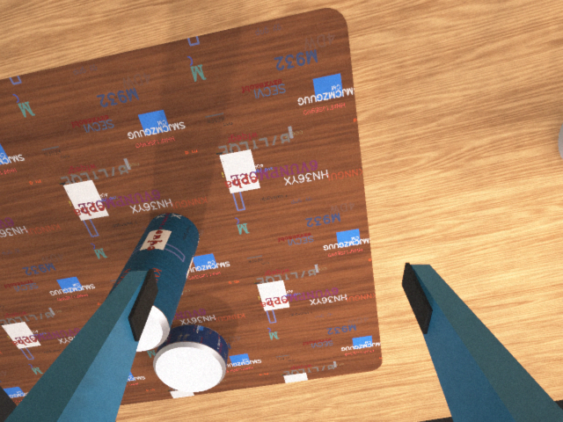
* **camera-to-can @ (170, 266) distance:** 31.9 centimeters.
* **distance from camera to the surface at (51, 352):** 48.4 centimeters.
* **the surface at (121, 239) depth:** 40.4 centimeters.
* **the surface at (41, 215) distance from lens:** 39.0 centimeters.
